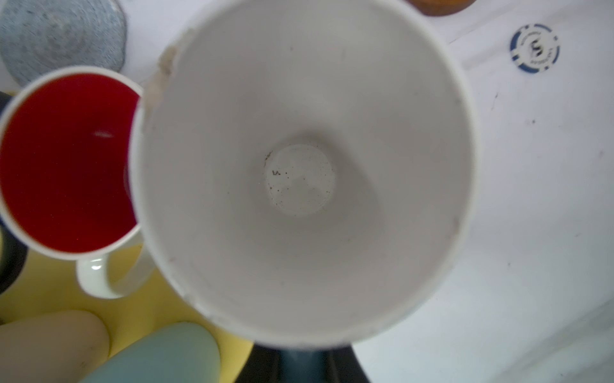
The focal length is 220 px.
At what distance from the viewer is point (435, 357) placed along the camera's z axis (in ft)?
0.57

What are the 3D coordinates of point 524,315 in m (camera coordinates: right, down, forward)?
(0.185, 0.104, 0.177)

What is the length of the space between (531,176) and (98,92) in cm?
31.1

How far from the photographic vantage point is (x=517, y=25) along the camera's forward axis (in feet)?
0.61

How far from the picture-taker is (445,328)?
17.6 centimetres

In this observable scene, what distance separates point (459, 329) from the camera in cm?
17.6

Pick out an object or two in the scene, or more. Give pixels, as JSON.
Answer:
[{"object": "white-inside cup", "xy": [299, 166]}]

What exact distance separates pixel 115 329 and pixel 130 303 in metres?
0.02

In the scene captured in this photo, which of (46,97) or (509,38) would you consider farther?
(509,38)

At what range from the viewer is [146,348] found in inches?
5.17

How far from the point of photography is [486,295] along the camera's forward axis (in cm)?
17.7

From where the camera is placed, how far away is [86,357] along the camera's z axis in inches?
5.89

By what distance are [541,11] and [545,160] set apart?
0.402ft

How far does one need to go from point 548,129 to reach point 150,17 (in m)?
0.36

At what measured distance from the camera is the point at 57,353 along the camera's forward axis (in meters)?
0.14

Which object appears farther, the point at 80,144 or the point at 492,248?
the point at 492,248

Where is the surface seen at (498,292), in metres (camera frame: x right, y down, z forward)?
(0.165, 0.087, 0.177)
